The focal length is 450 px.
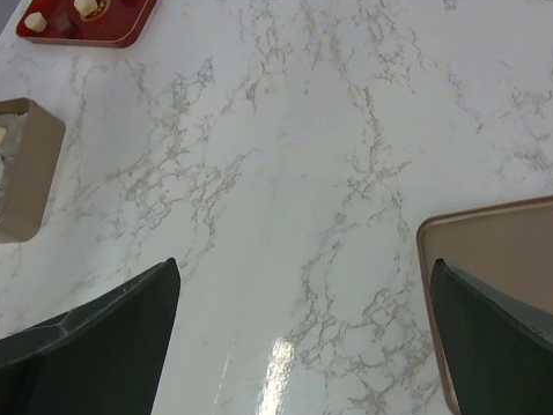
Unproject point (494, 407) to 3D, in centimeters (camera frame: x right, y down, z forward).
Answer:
(4.9, 4.5, 9.7)

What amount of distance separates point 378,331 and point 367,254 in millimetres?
75

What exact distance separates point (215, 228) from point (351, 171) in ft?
0.535

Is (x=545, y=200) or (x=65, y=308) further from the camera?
(x=65, y=308)

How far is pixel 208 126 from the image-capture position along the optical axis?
57.4 cm

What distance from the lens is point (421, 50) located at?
0.518 meters

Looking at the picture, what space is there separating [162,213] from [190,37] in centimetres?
27.0

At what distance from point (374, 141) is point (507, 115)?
0.459 ft

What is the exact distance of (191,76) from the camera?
618 millimetres

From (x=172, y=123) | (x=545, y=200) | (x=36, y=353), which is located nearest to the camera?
(x=36, y=353)

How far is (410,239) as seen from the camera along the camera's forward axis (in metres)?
0.437

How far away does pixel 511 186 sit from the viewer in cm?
42.4

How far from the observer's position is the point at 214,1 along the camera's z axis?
26.14 inches

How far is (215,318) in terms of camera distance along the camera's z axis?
0.471m

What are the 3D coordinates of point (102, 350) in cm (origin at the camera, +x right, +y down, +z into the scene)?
(-3.7, 3.1, 9.9)

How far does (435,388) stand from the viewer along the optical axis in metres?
0.379

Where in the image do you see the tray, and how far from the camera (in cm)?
(91, 42), 69.2 cm

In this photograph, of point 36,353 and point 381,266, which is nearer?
point 36,353
